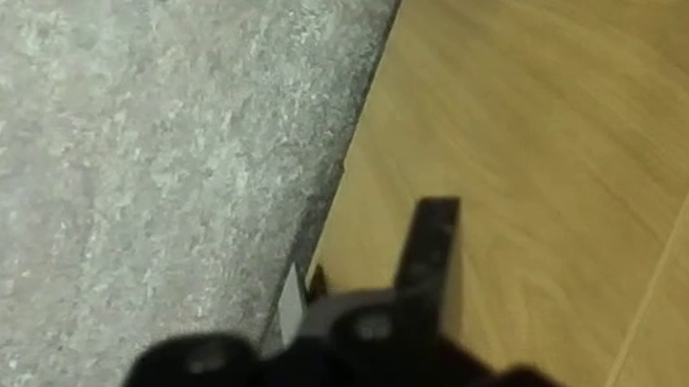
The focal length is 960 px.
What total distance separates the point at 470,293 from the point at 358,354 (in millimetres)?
479

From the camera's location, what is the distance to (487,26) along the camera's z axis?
2.269 ft

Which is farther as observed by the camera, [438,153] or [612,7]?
[438,153]

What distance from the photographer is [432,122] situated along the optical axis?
0.765 meters

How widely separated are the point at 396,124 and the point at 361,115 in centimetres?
14.6

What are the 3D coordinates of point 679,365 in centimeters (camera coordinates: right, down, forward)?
(12.6, 6.6, 35.3)

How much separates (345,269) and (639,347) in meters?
0.526

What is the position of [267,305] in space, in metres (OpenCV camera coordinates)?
(-0.081, 0.123, 1.115)

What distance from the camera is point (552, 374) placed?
0.458 m

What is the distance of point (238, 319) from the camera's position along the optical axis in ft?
3.658

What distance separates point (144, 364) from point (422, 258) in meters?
0.040

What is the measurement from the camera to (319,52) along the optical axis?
40.39 inches

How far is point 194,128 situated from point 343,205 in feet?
0.584

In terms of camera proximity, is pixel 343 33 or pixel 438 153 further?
pixel 343 33

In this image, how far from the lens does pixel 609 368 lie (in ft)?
1.328

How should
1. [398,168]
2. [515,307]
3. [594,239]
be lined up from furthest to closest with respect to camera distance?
[398,168], [515,307], [594,239]

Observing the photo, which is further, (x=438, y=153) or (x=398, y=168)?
(x=398, y=168)

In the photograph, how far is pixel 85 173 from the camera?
1037 millimetres

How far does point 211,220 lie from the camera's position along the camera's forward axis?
1072mm

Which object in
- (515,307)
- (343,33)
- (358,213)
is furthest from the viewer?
(343,33)

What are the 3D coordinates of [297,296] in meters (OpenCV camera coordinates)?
(-0.043, 0.101, 0.990)

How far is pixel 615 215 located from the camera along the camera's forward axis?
0.429m

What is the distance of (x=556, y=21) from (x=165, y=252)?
0.626 m
